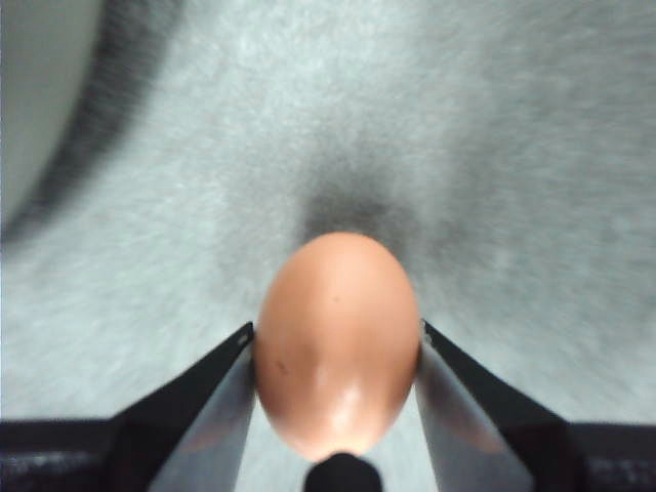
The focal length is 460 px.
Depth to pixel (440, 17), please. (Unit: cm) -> About 14.0 centimetres.
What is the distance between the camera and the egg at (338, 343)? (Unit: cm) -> About 10.0 centimetres.
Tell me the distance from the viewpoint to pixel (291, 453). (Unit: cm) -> About 15.9 centimetres.
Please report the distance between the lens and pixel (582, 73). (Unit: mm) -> About 137 millimetres.
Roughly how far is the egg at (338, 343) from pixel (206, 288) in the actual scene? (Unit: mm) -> About 72 millimetres.
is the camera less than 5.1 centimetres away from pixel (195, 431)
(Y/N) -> N.
